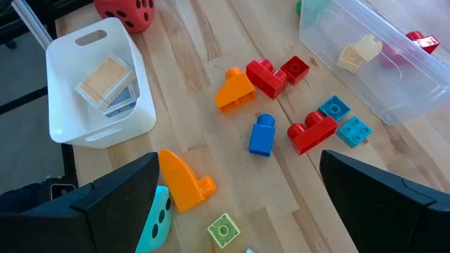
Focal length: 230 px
Identify which of the blue peg block at pixel (263, 132) and the red stud block at pixel (269, 81) is closer to the gripper's fingertips.
[A] the blue peg block
[B] the red stud block
A
Tell me: which way should the gripper move sideways to line up with the curved orange block at pixel (191, 190), left or right?
[A] left
[B] right
A
Does the hand show up to the right of the small green square tile at pixel (223, 230) in the frame?
[A] No
[B] Yes
B
